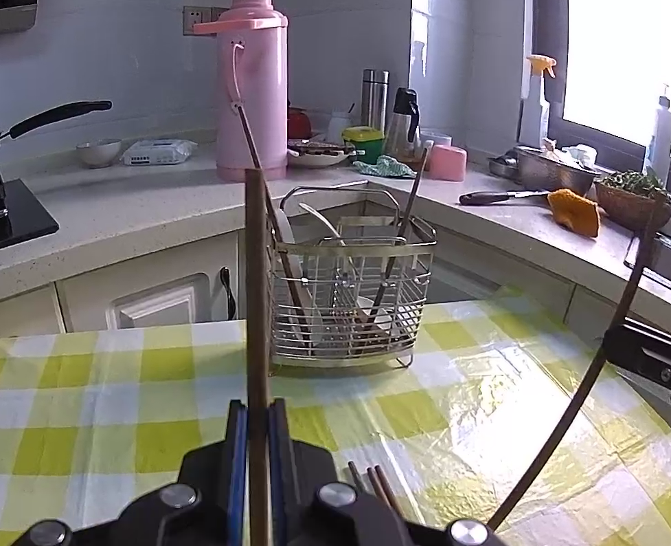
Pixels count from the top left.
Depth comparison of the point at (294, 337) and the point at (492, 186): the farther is the point at (492, 186).
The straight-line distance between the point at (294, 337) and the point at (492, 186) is 69.7 centimetres.
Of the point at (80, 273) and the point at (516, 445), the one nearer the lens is the point at (516, 445).
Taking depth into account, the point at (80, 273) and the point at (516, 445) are 54.8 centimetres apart.
